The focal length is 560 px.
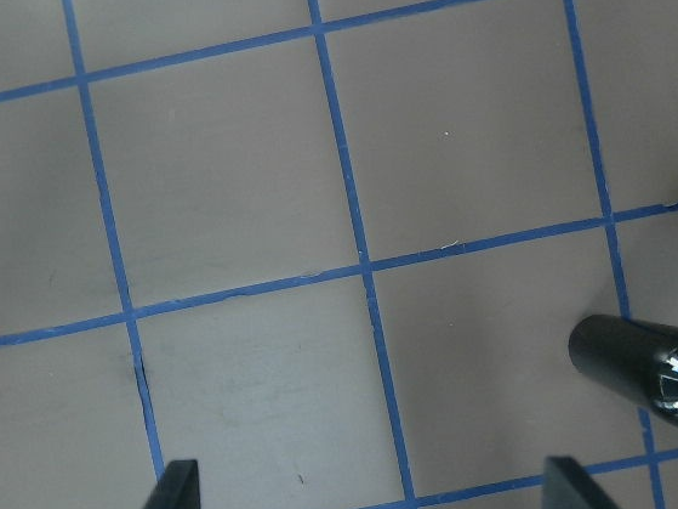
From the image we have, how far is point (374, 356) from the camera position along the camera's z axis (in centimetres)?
55.1

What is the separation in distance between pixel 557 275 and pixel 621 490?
0.723ft

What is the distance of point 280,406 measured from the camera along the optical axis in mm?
552

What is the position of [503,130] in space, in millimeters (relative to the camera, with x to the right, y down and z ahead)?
(160, -120, 550)

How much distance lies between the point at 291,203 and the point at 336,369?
0.557 ft

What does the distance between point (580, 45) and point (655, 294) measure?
0.825 ft

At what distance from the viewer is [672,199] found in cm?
55.0

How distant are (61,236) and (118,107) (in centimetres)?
14.0

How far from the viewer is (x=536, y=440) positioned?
0.551 m

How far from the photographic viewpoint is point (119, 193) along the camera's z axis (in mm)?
552

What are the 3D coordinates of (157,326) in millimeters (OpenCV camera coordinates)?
(-181, 71, 552)

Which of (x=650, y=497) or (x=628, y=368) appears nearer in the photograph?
(x=628, y=368)

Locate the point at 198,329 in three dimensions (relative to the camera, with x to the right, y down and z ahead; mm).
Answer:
(-140, 75, 552)

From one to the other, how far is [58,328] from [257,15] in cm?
36.7

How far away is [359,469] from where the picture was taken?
1.809ft

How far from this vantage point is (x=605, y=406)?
1.807 ft

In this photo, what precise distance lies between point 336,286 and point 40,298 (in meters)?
0.296

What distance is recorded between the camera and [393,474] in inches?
21.70

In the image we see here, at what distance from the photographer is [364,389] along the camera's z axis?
1.809 feet

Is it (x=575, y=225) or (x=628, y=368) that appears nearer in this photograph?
(x=628, y=368)

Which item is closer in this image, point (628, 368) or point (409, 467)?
point (628, 368)
